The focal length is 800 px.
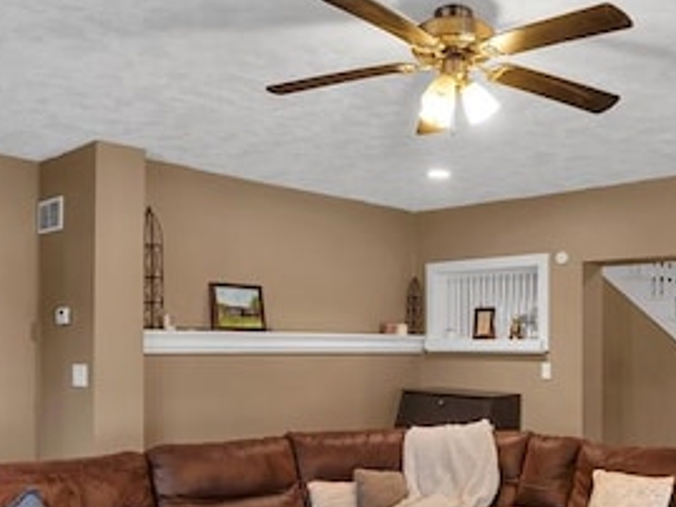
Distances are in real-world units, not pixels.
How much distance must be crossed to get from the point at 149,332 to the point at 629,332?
4782mm

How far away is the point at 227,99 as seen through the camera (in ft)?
13.1

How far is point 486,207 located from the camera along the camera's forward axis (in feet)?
21.1

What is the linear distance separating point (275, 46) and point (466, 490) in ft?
8.72

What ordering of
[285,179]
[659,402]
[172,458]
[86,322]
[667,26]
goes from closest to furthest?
1. [667,26]
2. [172,458]
3. [86,322]
4. [285,179]
5. [659,402]

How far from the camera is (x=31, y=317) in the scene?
17.6 feet

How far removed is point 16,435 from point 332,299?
2403 millimetres

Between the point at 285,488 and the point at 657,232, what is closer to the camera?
the point at 285,488

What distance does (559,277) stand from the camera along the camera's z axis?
5817 mm

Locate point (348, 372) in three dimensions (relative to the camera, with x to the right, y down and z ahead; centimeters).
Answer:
(10, 96, 634)

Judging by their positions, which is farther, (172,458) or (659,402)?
(659,402)

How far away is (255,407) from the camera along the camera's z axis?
5.78m

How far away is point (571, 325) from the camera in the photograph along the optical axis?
18.6 feet

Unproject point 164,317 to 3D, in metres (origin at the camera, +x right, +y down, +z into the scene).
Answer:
(-1.10, 0.43, 5.35)

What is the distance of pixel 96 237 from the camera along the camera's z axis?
483 centimetres

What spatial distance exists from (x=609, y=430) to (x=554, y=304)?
6.61ft

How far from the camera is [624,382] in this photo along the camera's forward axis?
754cm

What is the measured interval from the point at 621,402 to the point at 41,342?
5.14 metres

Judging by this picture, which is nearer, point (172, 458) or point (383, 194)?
point (172, 458)

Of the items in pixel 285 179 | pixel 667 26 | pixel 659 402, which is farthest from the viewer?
pixel 659 402

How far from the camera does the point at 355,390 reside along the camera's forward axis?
6.37 m

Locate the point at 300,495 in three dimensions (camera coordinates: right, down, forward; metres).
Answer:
(-0.20, 1.35, 4.36)

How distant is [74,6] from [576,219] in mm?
3855
